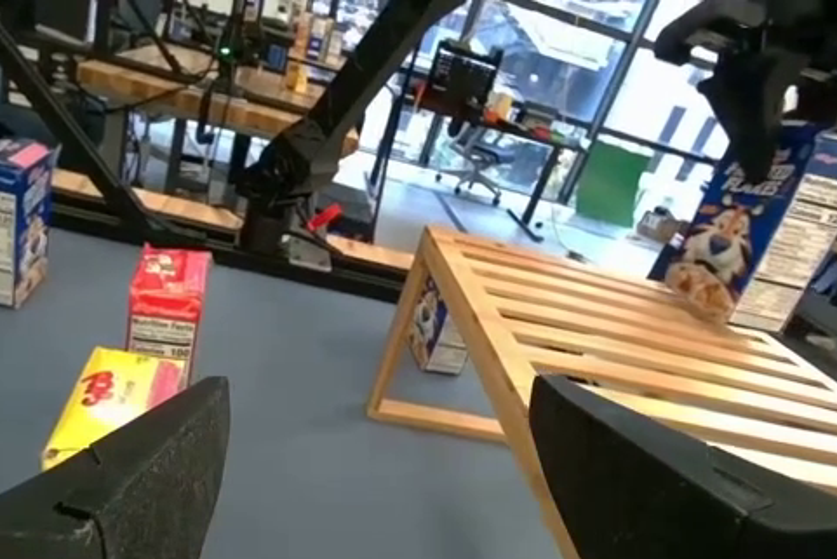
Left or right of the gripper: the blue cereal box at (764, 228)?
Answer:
Right
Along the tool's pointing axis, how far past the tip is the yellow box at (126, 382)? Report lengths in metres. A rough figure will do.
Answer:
0.12 metres
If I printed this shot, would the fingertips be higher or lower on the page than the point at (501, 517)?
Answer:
Higher
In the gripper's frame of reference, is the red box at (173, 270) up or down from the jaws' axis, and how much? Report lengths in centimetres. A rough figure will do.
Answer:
Down 4 centimetres
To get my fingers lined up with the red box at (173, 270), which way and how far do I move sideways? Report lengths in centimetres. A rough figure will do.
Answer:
Left 11 centimetres
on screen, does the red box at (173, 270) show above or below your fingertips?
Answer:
Above
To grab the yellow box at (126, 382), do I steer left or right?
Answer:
Left
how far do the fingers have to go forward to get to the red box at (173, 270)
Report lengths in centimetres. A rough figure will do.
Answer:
24 centimetres
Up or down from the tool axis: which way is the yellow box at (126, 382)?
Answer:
Down
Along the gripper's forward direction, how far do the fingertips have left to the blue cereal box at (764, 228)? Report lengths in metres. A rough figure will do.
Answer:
0.24 metres
